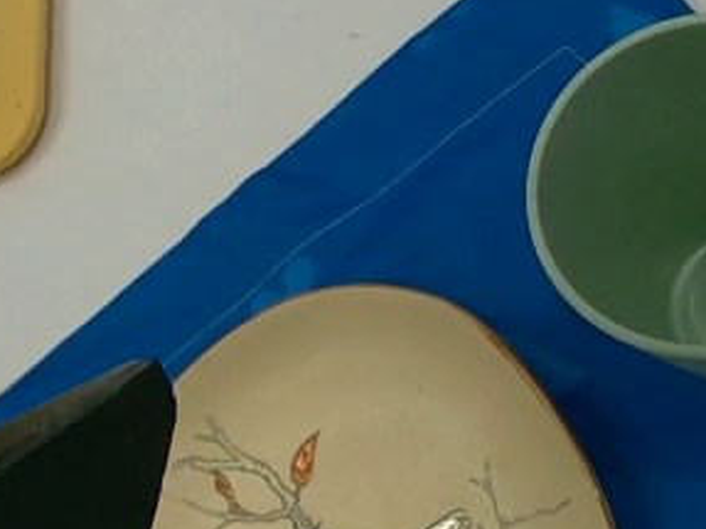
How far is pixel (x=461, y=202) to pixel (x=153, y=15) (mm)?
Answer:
Approx. 208 mm
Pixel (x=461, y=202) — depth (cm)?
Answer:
Approx. 38.3 cm
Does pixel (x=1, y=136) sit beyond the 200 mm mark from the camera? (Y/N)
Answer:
Y
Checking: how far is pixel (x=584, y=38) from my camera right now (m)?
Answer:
Approx. 0.381 m
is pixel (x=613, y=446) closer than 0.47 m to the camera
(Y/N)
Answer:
Y
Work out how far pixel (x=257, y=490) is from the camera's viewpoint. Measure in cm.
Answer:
Approx. 37.8 cm
